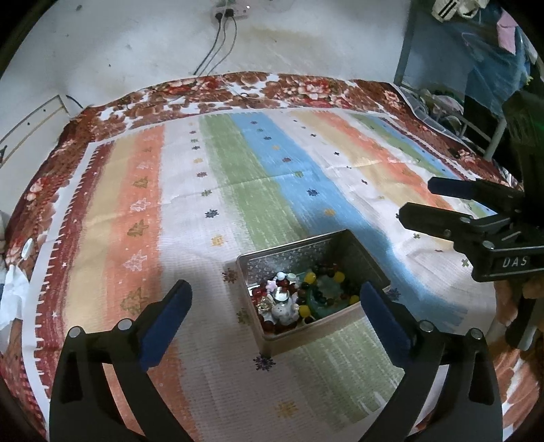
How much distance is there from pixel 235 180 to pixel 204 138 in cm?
21.6

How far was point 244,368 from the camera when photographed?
0.588ft

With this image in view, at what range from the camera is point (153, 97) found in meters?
0.714

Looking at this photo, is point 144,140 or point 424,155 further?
point 424,155

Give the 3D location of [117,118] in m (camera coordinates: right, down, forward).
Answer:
(-0.655, -0.437, 0.595)

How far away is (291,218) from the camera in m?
0.342

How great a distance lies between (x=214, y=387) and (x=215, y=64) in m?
1.205

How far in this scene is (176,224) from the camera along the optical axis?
0.308 m

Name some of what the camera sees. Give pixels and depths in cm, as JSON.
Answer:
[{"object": "small open metal tin", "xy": [285, 260], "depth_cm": 24.1}, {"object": "striped cloth", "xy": [237, 177], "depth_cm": 40.6}]

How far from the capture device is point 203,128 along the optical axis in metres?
0.552

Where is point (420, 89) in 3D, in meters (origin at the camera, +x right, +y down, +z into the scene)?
(1.169, -1.095, 1.118)

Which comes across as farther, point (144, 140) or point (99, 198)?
point (144, 140)

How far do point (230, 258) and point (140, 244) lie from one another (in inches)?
5.79

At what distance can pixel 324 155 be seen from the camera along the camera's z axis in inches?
19.52

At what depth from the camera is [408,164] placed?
0.541m

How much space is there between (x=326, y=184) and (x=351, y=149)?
0.212 m

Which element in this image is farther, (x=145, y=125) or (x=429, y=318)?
(x=145, y=125)

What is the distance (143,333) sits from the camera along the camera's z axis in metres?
0.061
